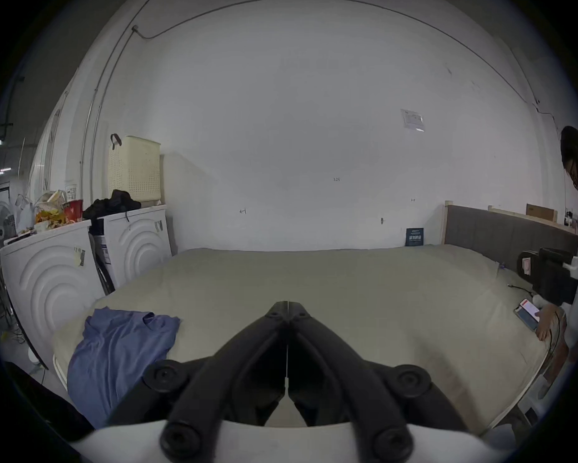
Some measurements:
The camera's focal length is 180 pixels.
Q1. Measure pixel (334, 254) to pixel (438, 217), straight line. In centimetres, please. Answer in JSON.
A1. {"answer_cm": 96.6}

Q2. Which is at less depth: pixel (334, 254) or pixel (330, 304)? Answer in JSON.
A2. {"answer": "pixel (330, 304)"}

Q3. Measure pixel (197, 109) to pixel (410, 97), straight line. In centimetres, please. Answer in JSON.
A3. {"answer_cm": 170.2}

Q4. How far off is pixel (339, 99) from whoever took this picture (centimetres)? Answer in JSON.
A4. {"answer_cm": 99.3}

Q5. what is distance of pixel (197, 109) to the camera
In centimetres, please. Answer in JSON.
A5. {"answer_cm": 106.0}

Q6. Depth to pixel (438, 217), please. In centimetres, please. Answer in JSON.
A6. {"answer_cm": 109.8}

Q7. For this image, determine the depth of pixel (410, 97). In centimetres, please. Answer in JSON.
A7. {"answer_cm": 92.5}

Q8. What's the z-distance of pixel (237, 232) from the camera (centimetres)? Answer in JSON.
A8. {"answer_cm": 123.1}

